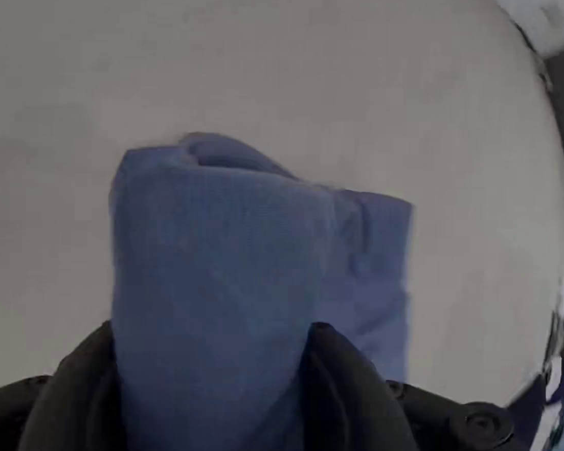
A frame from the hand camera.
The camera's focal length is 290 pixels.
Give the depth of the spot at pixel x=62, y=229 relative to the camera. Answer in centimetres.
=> Its depth is about 13.4 centimetres.
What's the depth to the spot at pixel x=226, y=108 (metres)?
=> I'd say 0.185 metres.
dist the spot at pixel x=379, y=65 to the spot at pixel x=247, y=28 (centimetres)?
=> I get 14.8 centimetres.
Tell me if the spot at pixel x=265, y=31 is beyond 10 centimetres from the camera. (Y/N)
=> Y
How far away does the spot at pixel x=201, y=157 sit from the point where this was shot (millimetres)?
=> Roughly 172 millimetres.
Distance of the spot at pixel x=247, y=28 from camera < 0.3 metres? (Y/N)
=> Y
